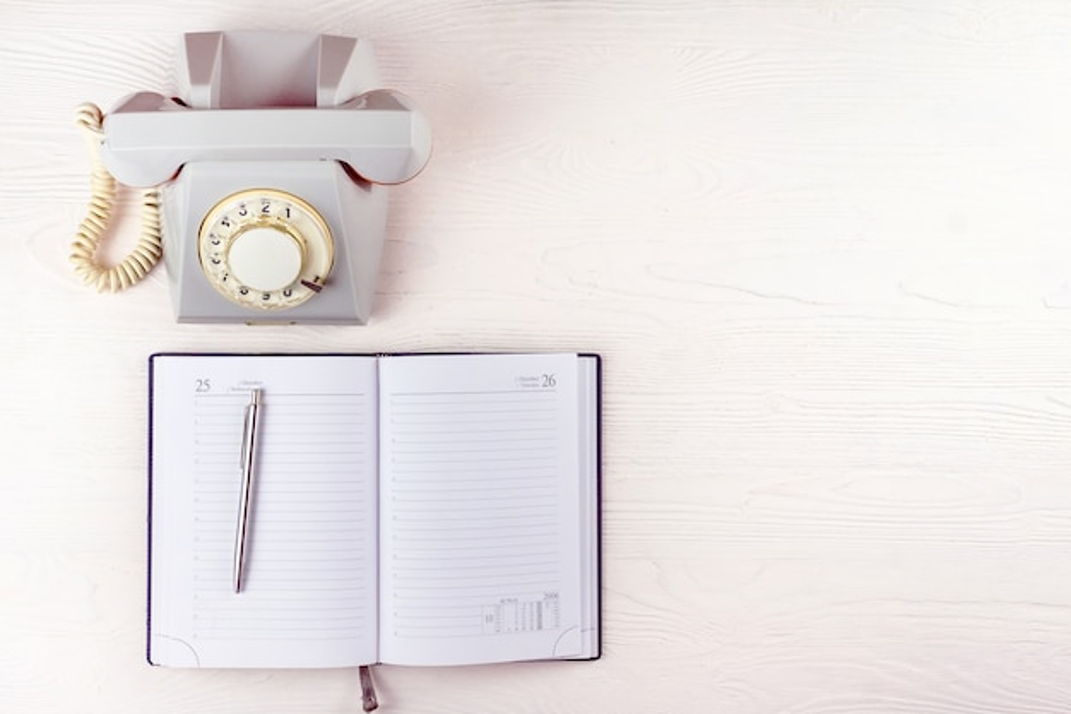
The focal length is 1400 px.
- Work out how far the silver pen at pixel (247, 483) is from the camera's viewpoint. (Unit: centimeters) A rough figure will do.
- 93 centimeters
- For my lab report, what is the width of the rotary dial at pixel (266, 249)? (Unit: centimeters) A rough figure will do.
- 8 centimeters
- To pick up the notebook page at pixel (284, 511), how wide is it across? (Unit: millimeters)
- 149 millimeters
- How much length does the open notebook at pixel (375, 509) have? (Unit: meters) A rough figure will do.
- 0.30 meters
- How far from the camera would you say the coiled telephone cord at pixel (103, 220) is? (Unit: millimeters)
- 931 millimeters
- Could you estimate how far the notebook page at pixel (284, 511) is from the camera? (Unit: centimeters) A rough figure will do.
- 94 centimeters
